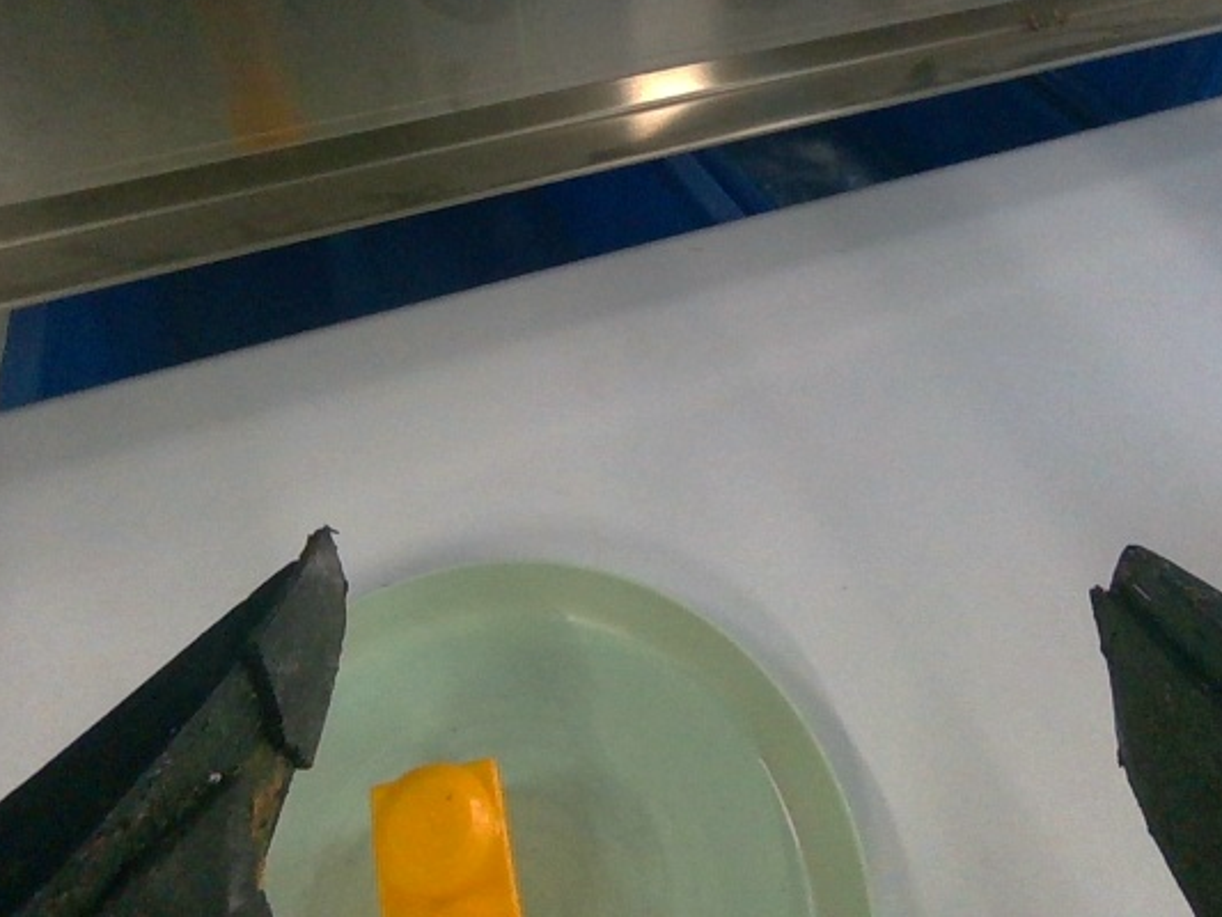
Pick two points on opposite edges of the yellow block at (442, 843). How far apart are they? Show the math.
Real span ≈ 2.8 cm
Opposite edges: (375, 851), (509, 836)
Span in pixels = sqrt((509 - 375)^2 + (851 - 836)^2) = 135 px
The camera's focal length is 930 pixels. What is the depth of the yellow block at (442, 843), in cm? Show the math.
Distance from the camera = focal length * real span / span in pixels = 930 * 2.8 / 135 = 19.3 cm
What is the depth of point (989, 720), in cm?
27.5
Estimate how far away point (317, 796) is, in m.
0.248
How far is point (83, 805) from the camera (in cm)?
6.5
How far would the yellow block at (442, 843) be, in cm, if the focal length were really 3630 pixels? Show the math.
Distance from the camera = focal length * real span / span in pixels = 3630 * 2.8 / 135 = 75.3 cm
